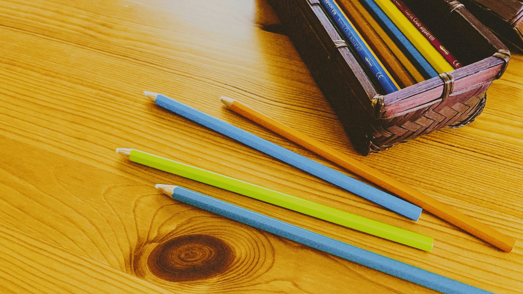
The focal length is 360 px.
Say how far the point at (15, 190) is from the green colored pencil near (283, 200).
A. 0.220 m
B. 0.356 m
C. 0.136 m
C
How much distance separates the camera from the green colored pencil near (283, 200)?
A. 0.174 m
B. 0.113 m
A
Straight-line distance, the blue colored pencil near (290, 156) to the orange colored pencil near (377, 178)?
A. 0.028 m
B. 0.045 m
B
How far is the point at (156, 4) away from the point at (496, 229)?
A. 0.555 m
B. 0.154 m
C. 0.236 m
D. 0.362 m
C
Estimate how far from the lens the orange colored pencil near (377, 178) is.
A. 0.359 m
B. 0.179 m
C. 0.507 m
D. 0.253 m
B
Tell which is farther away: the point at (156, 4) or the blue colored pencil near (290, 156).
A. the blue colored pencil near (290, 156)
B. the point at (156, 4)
B
